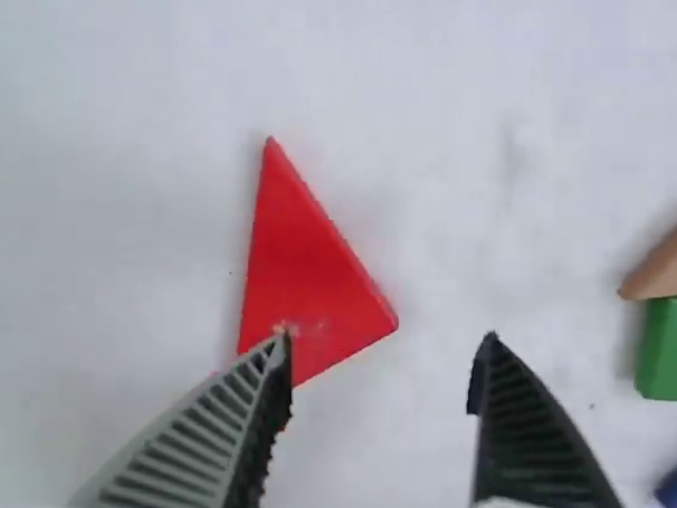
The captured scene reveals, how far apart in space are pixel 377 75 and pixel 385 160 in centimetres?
2.4

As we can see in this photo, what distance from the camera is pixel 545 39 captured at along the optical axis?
0.492 ft

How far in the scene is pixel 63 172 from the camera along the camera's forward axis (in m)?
0.16

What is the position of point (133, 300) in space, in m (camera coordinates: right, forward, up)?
(-0.067, 0.173, -0.015)

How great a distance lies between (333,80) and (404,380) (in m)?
0.10

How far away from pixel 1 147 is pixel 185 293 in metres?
0.07

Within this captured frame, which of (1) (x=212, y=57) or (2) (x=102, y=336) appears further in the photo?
(2) (x=102, y=336)

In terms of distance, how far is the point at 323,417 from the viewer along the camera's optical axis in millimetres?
195

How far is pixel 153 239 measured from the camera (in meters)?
0.17

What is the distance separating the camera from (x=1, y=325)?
0.17 meters

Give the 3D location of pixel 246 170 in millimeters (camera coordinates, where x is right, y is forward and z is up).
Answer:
(-27, 159, 25)

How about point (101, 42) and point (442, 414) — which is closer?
point (101, 42)

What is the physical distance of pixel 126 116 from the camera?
0.15 metres

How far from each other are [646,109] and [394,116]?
7.3cm

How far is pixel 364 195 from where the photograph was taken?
0.536 ft

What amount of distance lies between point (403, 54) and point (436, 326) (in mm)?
88

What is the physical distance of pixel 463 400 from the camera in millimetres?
193

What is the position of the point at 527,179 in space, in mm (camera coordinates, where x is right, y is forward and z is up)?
(57, 164, 22)

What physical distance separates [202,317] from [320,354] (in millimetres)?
41

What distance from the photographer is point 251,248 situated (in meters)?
0.16

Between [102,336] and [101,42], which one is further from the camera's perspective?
[102,336]
